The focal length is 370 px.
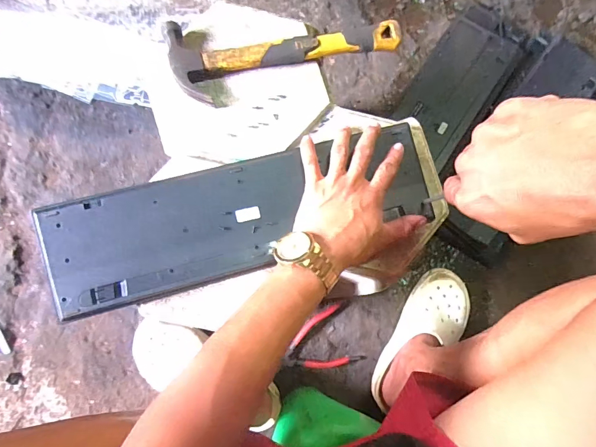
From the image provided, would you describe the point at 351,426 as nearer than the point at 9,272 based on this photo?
Yes

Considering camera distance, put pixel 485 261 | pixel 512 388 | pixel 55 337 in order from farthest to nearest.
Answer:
1. pixel 485 261
2. pixel 55 337
3. pixel 512 388

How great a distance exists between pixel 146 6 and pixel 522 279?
0.870 m

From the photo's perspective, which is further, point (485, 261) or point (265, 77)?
point (485, 261)

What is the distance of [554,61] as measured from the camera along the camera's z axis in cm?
70.8

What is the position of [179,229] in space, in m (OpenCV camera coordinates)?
(-0.129, 0.006, 0.400)

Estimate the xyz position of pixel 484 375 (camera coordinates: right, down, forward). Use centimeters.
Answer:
(21.8, 17.7, 42.8)

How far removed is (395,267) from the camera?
1.476 feet

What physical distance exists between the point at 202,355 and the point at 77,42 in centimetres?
66.6

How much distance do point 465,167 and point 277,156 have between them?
0.225m

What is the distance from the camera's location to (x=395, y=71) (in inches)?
28.83

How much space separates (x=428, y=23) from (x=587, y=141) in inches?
26.16

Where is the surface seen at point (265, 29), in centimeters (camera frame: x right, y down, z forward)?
(-4.0, -23.6, 44.5)

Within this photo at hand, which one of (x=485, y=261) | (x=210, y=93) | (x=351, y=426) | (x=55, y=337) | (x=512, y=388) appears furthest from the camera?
(x=485, y=261)

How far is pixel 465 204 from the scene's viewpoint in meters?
0.256

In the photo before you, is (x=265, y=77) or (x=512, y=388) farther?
(x=265, y=77)

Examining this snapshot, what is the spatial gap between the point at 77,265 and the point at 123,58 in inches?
18.42

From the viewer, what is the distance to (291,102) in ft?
1.470

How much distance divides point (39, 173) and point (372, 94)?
0.633m

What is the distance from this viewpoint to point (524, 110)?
0.752 feet

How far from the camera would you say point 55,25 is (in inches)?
26.69

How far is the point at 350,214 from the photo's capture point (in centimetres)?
38.2

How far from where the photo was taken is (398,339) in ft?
2.104
